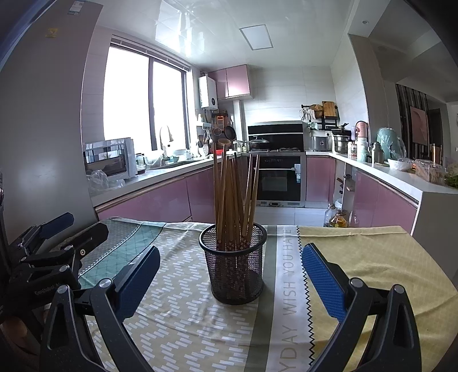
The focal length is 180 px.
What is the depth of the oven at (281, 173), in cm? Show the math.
True size ≈ 77.2 cm
Edges: (280, 206), (282, 152)
Size in pixels = √((282 − 280)² + (206 − 152)²) = 54 px
Depth = focal length × true size / size in pixels = 180 × 77.2 / 54 = 257.3 cm
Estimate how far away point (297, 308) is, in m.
0.193
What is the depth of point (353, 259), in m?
0.260
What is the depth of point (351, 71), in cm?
124.7
